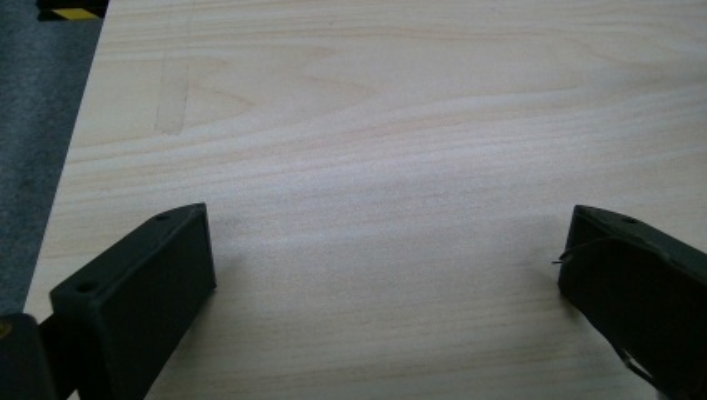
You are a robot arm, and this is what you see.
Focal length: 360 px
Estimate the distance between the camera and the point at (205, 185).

Along the camera's viewing axis, the point at (205, 185) is 11.3 cm out.

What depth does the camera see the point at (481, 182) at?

Relative to the camera, the point at (481, 182) sits at a depth of 11.3 cm.

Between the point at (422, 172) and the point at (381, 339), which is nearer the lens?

In the comparison between the point at (381, 339) and the point at (422, 172), the closer to the camera is the point at (381, 339).

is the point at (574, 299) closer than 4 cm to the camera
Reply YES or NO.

NO

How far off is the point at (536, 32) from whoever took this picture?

As far as I can tell, the point at (536, 32) is 14.1 cm from the camera.

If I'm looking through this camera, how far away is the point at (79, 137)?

The depth of the point at (79, 137) is 12.2 cm.

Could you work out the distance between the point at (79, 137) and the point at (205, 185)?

The real-world distance between the point at (79, 137) and the point at (205, 185) is approximately 5.0 cm.

